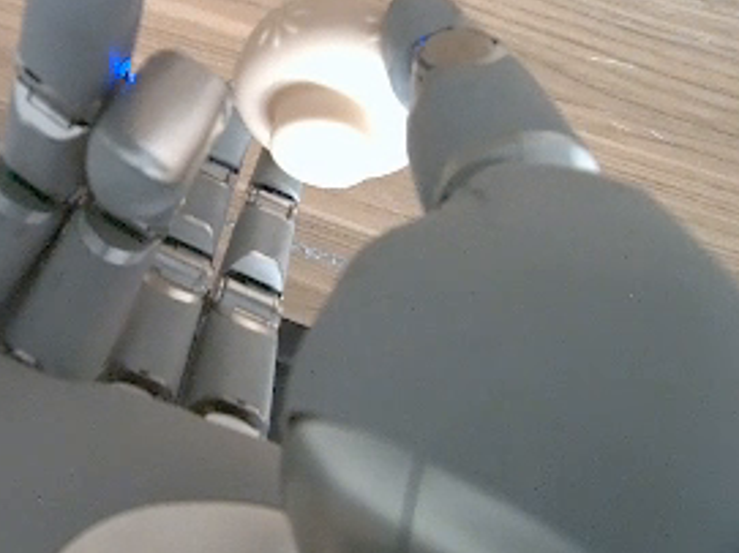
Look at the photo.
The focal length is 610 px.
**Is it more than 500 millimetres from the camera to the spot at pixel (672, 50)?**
nope

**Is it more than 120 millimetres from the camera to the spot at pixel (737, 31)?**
yep

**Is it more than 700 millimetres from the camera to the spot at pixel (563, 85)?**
nope

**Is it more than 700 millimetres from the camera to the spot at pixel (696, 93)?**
nope

